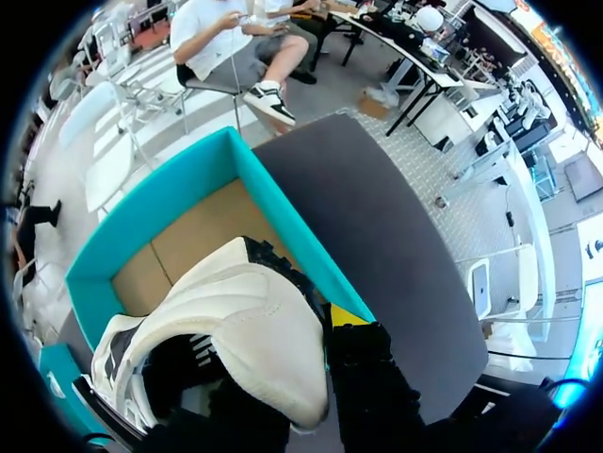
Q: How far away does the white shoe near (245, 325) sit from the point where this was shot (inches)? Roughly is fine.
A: 3 inches
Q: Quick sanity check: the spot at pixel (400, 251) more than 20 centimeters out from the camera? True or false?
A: True
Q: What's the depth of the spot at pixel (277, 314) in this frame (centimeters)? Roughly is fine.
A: 8 centimeters
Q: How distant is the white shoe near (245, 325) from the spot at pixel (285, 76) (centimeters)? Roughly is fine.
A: 103 centimeters
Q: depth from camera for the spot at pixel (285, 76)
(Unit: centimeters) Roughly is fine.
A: 73 centimeters
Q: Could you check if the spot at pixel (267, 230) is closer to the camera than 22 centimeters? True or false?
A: False
